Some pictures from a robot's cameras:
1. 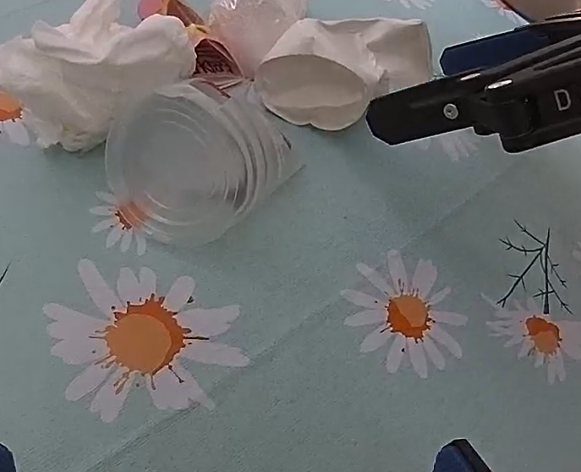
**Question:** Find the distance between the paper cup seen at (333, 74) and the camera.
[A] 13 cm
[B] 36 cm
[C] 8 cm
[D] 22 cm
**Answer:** D

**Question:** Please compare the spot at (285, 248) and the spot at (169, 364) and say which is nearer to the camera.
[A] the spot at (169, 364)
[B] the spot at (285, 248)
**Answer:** A

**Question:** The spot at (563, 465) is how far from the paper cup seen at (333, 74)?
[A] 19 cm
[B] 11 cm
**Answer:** A

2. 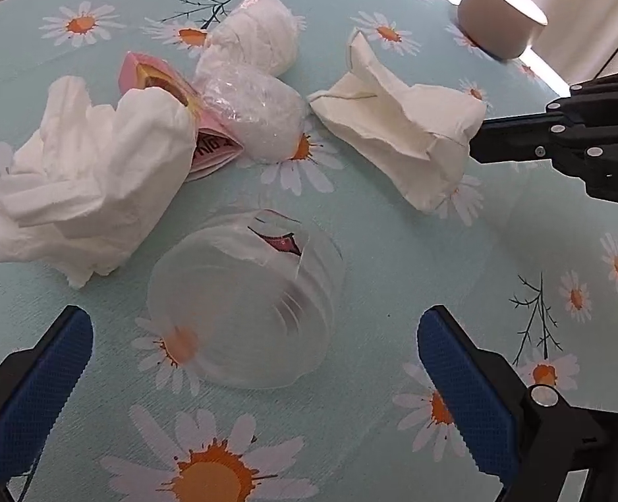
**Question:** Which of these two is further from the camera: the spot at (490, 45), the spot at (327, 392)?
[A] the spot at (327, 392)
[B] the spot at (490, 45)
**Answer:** B

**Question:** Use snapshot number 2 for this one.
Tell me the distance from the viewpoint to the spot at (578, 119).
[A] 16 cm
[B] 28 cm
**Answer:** A

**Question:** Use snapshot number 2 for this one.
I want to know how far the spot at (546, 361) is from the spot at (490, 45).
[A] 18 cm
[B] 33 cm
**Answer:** B

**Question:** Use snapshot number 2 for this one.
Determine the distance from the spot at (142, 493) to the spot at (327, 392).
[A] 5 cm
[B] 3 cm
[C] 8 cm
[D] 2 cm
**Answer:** C

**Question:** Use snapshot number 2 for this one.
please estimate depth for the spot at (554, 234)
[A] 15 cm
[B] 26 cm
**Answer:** B

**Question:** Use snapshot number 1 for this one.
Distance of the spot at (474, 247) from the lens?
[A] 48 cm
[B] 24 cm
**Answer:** B

